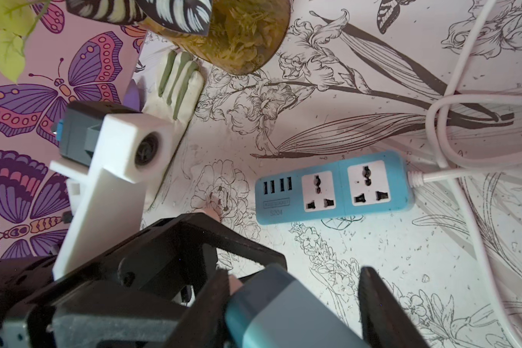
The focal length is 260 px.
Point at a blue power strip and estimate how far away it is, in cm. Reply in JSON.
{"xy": [357, 186], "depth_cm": 23.2}
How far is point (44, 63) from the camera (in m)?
0.51
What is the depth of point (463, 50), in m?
0.23
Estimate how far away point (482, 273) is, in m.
0.20
